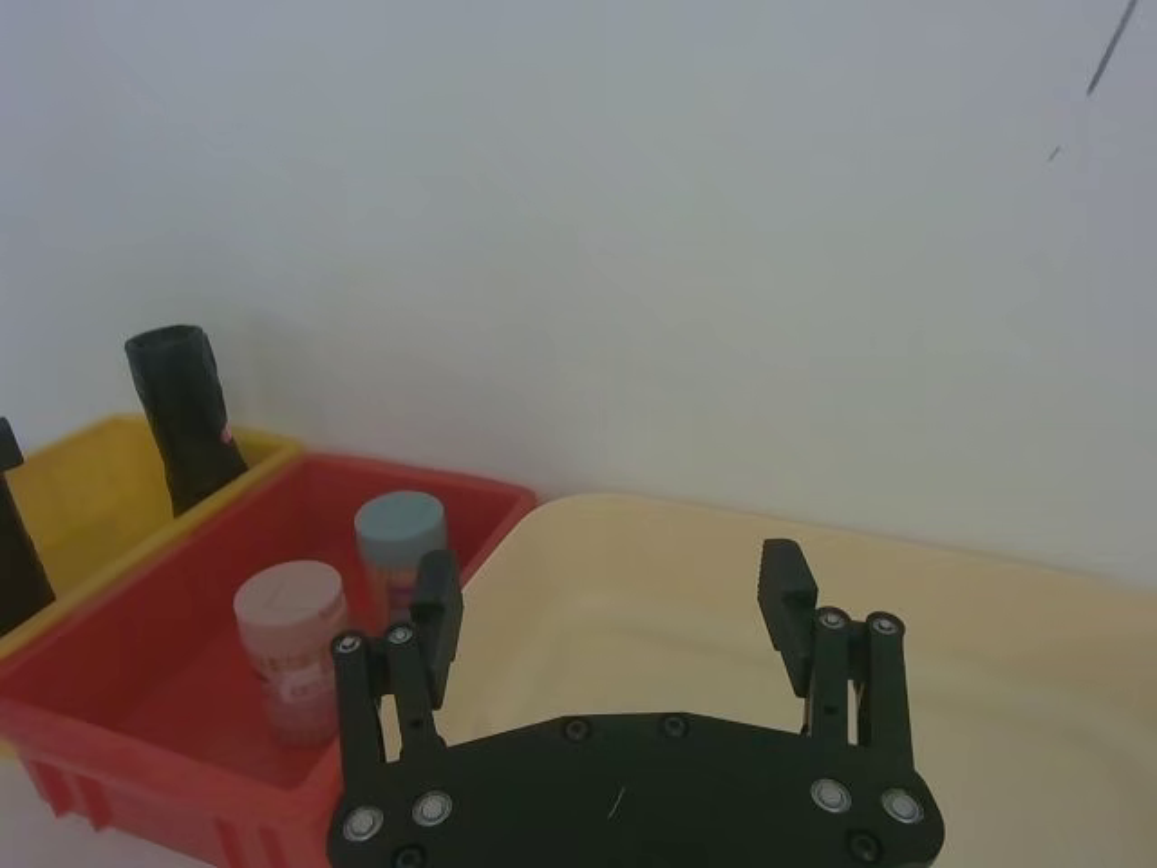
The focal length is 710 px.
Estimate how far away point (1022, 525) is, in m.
0.368
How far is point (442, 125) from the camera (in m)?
0.387
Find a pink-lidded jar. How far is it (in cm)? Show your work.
Pixel: (291, 606)
Edges: (281, 565), (320, 742)
Size in the image = sqrt((320 - 281)**2 + (742 - 565)**2) = 181 px
Actual size ~ 9.0 cm
Distance = focal length * actual size / size in the image = 710 * 9.0 / 181 = 35.3 cm
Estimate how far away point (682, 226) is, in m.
0.365
